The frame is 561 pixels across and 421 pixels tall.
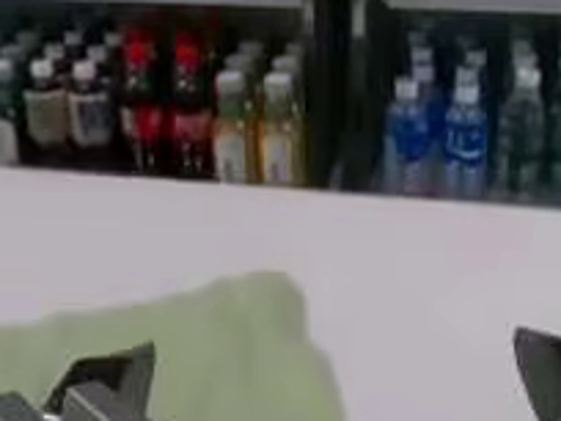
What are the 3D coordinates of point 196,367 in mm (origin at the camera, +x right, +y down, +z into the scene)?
(-37, 69, 410)

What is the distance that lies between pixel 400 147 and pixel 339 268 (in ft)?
2.644

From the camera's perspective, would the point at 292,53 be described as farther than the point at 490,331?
Yes

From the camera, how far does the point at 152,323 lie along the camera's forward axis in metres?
0.438

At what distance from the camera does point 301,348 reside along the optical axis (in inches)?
16.48

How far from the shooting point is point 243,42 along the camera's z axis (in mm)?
1412

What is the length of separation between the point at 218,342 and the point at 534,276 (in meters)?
0.163

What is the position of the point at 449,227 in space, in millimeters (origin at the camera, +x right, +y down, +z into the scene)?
(93, 9, 500)

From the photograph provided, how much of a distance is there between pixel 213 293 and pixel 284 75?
0.878 m

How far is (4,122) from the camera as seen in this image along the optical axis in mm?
1390

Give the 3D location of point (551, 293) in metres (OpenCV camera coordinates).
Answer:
(0.134, 0.040, 0.447)

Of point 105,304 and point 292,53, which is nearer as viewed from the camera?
point 105,304

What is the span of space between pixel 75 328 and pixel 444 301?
17.6cm

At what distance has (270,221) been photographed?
513 mm

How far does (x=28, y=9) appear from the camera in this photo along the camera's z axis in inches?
60.75

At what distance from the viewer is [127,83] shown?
4.310ft

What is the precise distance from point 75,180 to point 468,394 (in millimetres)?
287

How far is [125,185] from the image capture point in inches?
21.82

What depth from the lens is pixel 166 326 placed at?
0.435 meters

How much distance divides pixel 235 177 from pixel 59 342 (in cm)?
92.9
